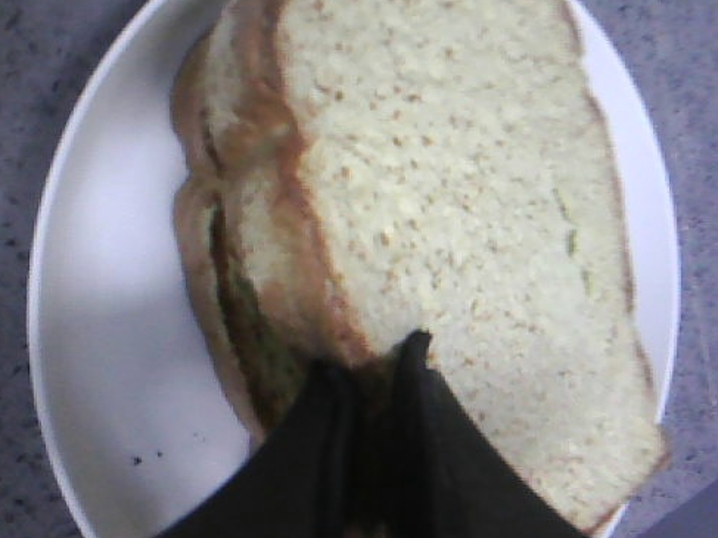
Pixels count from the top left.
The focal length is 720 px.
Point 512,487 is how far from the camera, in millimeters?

81 millimeters

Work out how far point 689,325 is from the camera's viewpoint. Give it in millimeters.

260 millimeters

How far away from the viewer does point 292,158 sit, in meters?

0.111 meters

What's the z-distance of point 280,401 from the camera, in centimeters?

12.8 centimeters

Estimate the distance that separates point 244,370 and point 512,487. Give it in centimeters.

6.8 centimeters

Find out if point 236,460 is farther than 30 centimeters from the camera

no

